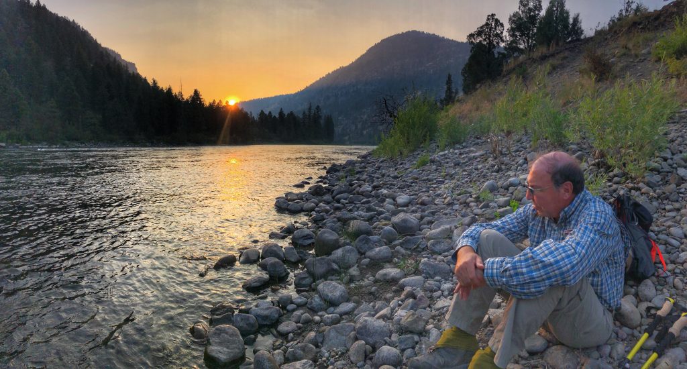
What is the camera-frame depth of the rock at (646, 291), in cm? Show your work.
Edge pixels: (647, 279), (647, 301)
Physical size across the line of sight: about 18.4 cm
Size in the image = 301 - 279 = 22 px
Focal length: about 350 px
Depth = focal length * physical size / size in the image = 350 * 18.4 / 22 = 292.7 cm
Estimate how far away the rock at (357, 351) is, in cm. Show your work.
Edge pixels: (357, 340), (357, 364)
Physical size across the line of sight: about 22.2 cm
Size in the image = 364 - 340 = 24 px
Depth = focal length * physical size / size in the image = 350 * 22.2 / 24 = 323.8 cm
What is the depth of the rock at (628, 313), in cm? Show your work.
Edge pixels: (617, 310), (641, 319)
Physical size across the line of sight: about 19.2 cm
Size in the image = sqrt((641 - 617)^2 + (319 - 310)^2) = 26 px
Depth = focal length * physical size / size in the image = 350 * 19.2 / 26 = 258.5 cm
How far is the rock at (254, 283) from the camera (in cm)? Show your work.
Edge pixels: (242, 285), (269, 279)
Physical size across the line of sight: about 42.1 cm
Size in the image = sqrt((269 - 242)^2 + (285 - 279)^2) = 28 px
Depth = focal length * physical size / size in the image = 350 * 42.1 / 28 = 526.2 cm
